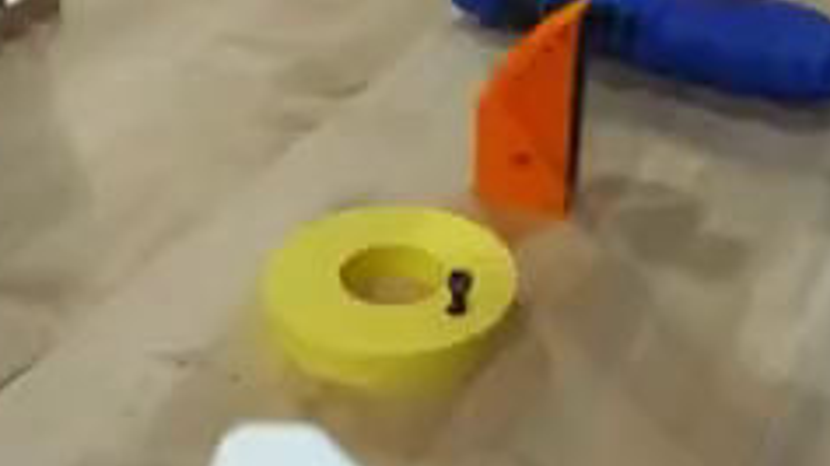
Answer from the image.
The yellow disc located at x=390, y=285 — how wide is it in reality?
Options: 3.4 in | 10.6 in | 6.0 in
3.4 in

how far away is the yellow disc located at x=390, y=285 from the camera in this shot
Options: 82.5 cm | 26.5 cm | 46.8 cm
46.8 cm

